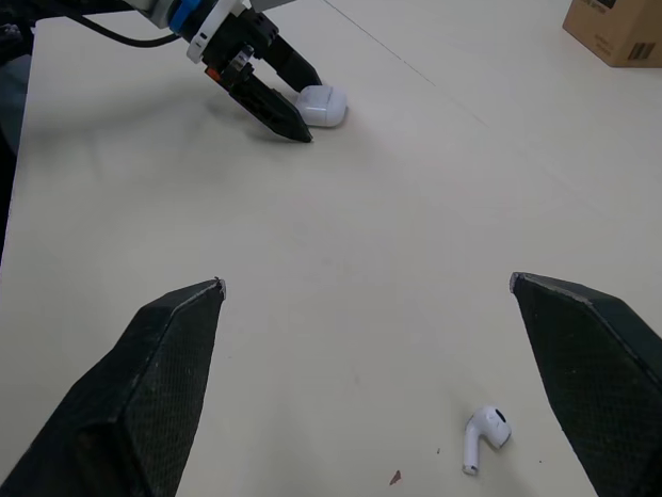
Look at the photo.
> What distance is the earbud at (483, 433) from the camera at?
The camera is 18.5 centimetres from the earbud at (483, 433).
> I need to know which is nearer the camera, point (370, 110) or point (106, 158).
Closer: point (106, 158)
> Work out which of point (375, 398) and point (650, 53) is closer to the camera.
Point (375, 398) is the nearer one.
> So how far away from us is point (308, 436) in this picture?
About 18.7 centimetres.
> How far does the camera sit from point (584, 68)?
Point (584, 68) sits about 47.7 centimetres away.
